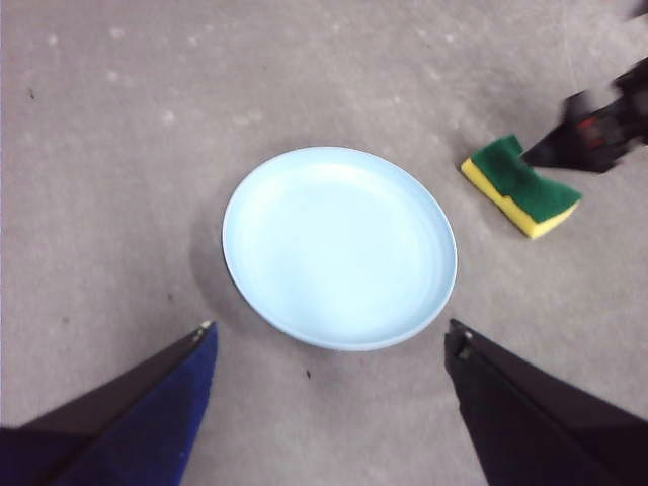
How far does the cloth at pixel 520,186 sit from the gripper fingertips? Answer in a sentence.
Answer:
The cloth at pixel 520,186 sits 37.9 cm from the gripper's fingertips.
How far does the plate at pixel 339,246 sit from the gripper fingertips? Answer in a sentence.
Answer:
The plate at pixel 339,246 sits 27.7 cm from the gripper's fingertips.
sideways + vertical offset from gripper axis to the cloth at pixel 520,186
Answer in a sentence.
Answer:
In the gripper's own frame, pointing the fingers straight at the cloth at pixel 520,186 calls for a shift of 18.5 cm to the right and 3.4 cm down.
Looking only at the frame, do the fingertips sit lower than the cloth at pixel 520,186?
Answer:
Yes.
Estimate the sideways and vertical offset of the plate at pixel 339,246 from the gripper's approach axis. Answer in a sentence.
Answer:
The sideways and vertical offset from the gripper's axis to the plate at pixel 339,246 is 0.7 cm to the right and 7.4 cm down.
